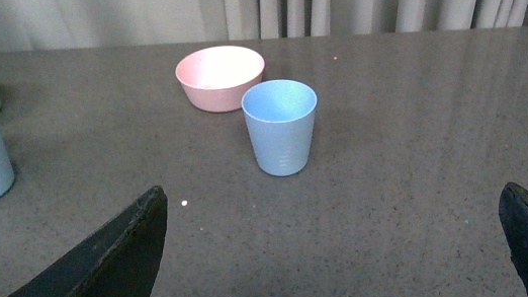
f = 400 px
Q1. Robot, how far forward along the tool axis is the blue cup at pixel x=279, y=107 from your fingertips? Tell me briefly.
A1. Approximately 0.312m.

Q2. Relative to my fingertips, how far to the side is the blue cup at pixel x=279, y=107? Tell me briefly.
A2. About 0.030m to the left, I think.

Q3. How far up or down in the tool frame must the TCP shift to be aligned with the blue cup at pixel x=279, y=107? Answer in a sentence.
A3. It's 0.158m down.

